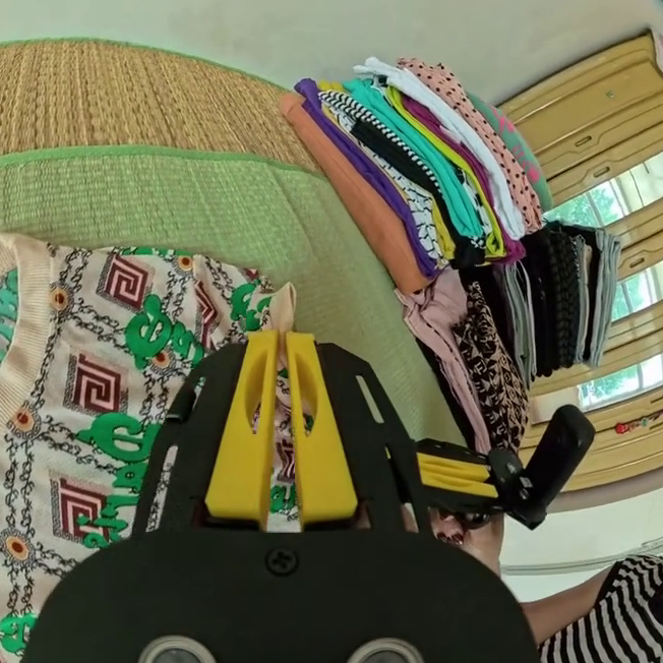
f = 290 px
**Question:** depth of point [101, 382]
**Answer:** 16 cm

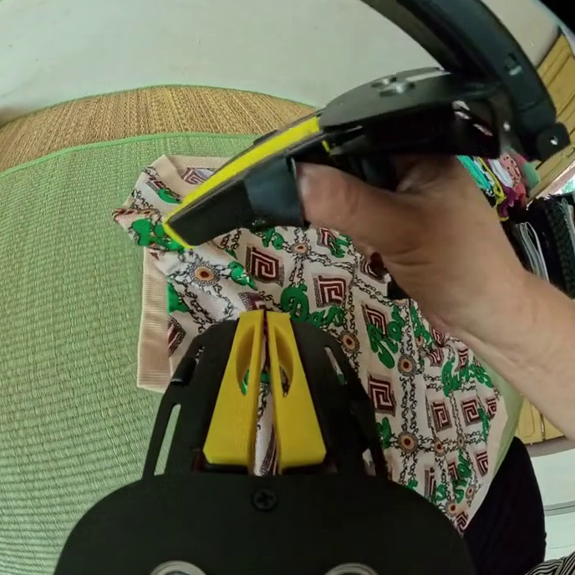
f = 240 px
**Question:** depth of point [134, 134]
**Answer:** 33 cm

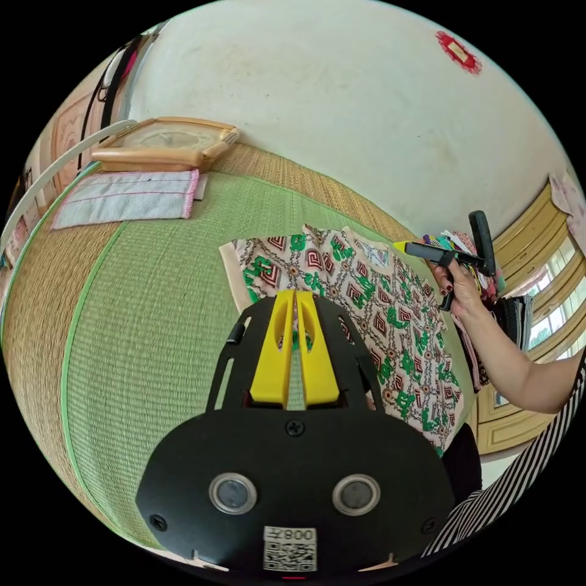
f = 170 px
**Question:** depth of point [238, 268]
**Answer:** 28 cm

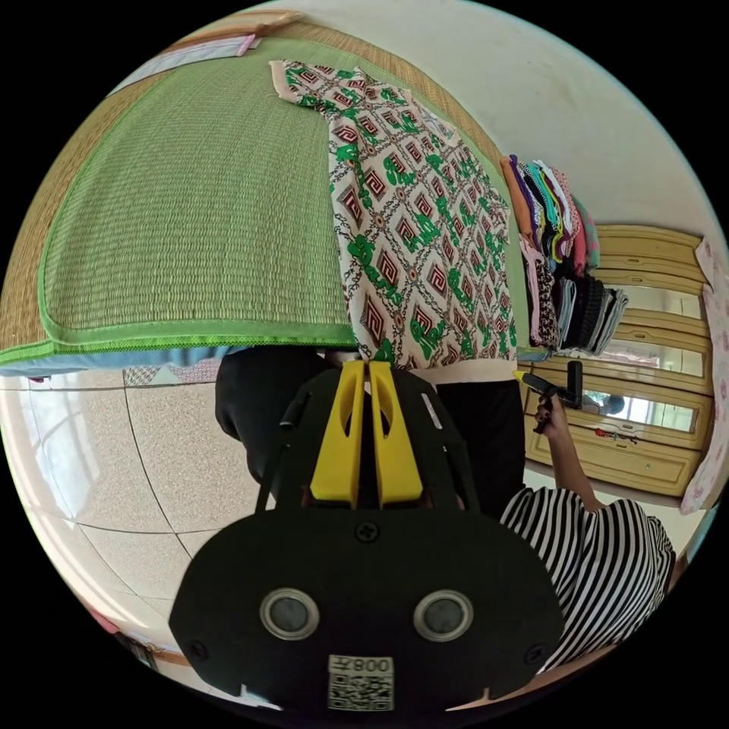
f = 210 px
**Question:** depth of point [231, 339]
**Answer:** 18 cm

